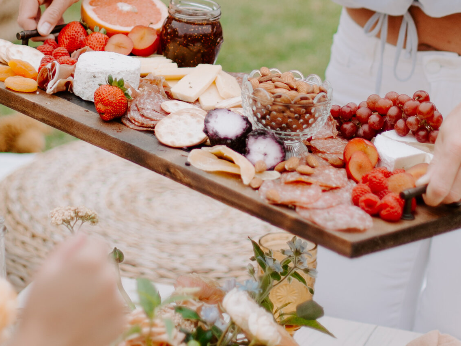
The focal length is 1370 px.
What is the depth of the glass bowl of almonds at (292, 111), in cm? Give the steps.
Opposite edges: (241, 101), (331, 101)
True size ≈ 15.9 cm
Size in the image = 331 − 241 = 90 px
Distance from the camera = focal length × true size ÷ size in the image = 1370 × 15.9 ÷ 90 = 242.0 cm
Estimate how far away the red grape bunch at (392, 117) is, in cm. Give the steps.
Opposite edges: (330, 116), (442, 116)
True size ≈ 19.9 cm
Size in the image = 442 − 330 = 112 px
Distance from the camera = focal length × true size ÷ size in the image = 1370 × 19.9 ÷ 112 = 243.4 cm
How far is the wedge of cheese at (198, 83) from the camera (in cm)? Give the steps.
Opposite edges: (176, 99), (214, 64)
True size ≈ 9.7 cm
Size in the image = √((214 − 176)² + (99 − 64)²) = 52 px
Distance from the camera = focal length × true size ÷ size in the image = 1370 × 9.7 ÷ 52 = 255.6 cm
